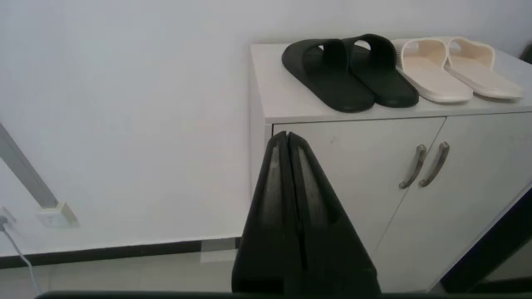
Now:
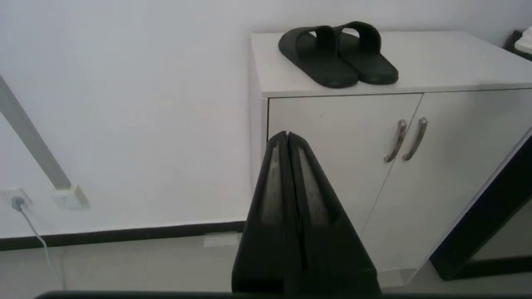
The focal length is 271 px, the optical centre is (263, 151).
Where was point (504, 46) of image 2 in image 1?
[523, 57]
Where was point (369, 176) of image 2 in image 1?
[381, 203]
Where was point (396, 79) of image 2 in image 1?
[417, 101]
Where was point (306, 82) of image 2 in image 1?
[315, 104]
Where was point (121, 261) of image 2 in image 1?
[113, 280]
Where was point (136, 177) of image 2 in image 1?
[128, 194]
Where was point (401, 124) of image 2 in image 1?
[419, 149]
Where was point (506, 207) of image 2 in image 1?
[525, 230]
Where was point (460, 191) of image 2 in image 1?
[478, 216]
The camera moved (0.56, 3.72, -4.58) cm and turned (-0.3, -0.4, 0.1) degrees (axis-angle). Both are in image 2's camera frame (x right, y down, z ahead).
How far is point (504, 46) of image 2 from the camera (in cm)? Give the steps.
In image 1: (523, 57)
Lens distortion: too large to triangulate
Estimated depth ≈ 65.5 cm
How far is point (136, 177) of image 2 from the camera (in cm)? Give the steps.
In image 1: (128, 194)
Lens distortion: small
Without the rotation = (128, 194) rotated by (0.3, 0.4, -0.1) degrees = (131, 193)
Parallax in y = 193 - 177 = 16 px
Pixels from centre = 193 - 151 = 42 px
Depth = (focal length × move down - pixels from centre × move ahead) / parallax = (271 × 3.72 - 42 × (-4.58)) / 16 = (1008.12 - (-192.36)) / 16 = 1200.48 / 16 = 75.0 cm
